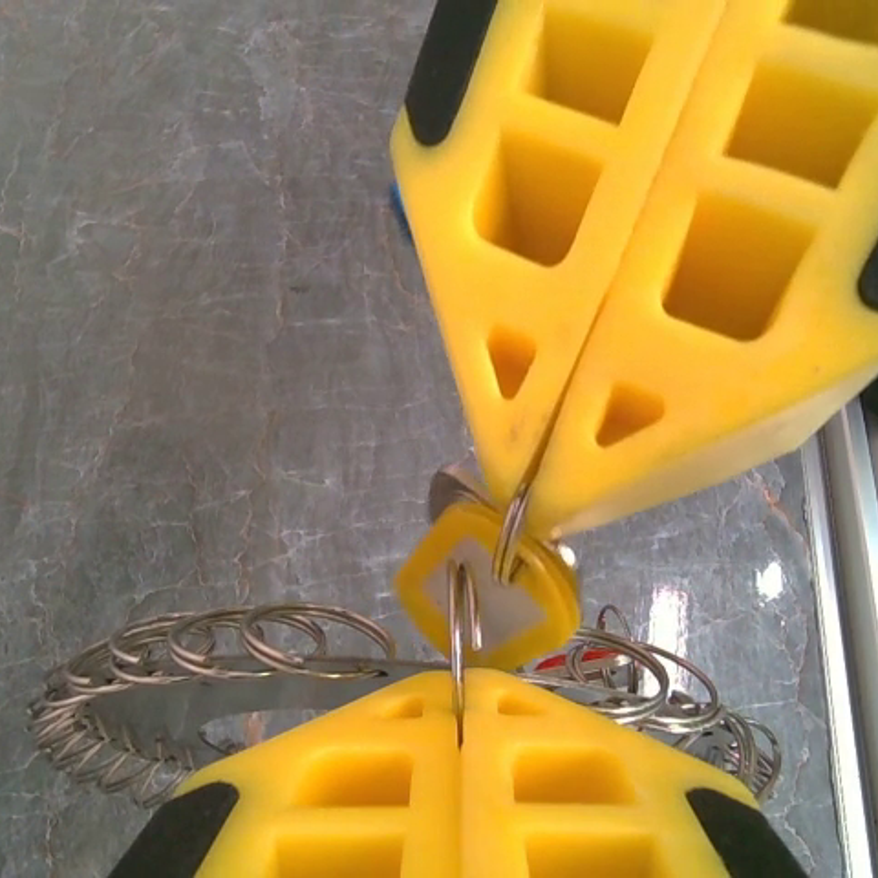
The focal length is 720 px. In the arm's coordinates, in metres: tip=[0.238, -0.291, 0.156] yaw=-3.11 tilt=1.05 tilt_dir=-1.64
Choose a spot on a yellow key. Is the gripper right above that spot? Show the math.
Yellow key: pixel (503, 604)
Spot straight below the gripper: (384, 824)
Gap right in the picture ~ 0.003 m
Gap up in the picture ~ 0.009 m
Picture right, in the arm's axes = (cos(yaw), sin(yaw)) = (cos(-3.11), sin(-3.11)) = (-1.000, -0.032)
Picture up, in the arm's axes = (-sin(yaw), cos(yaw)) = (0.032, -1.000)
Move = gap right * picture right + gap up * picture up = 0.003 * (-1.000, -0.032) + 0.009 * (0.032, -1.000) = (-0.003, -0.009) m
Target = tip + move = (0.238, -0.291) + (-0.003, -0.009) = (0.235, -0.300) m
Length of the move = sqrt((-0.003)**2 + (-0.009)**2) = 0.009 m
Lined up (within 0.02 m)? 0.009 < 0.02, so yes
